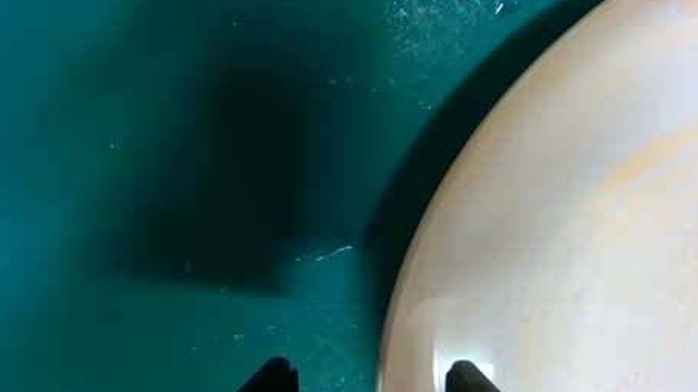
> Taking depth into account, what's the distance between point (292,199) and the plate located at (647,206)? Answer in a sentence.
They're about 8 cm apart.
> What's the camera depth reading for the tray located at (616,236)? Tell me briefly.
Around 11 cm.
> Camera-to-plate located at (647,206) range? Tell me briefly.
About 11 cm.
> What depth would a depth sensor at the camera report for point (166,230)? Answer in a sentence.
Its depth is about 11 cm.
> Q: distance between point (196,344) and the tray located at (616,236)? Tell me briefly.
About 10 cm.
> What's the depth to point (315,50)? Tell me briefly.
Somewhere near 10 cm.
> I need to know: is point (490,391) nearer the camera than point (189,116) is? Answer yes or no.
yes
